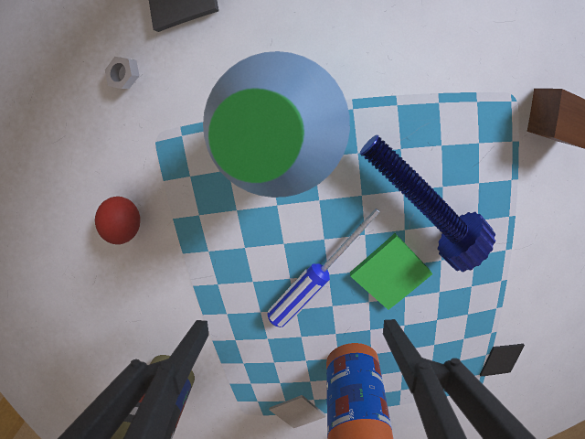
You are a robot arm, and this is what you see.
Please report the distance between the lens and the ball seen at <117, 220>. Answer in a sentence. Answer: It's about 10 in away.
how far between the tile seen at <390, 272> and the ball seen at <117, 220>
Answer in a sentence. Answer: I get 9 in.
Compute the depth of pixel <274, 16> in camera coordinates. Tell me briefly. Answer: Close to 9 in.
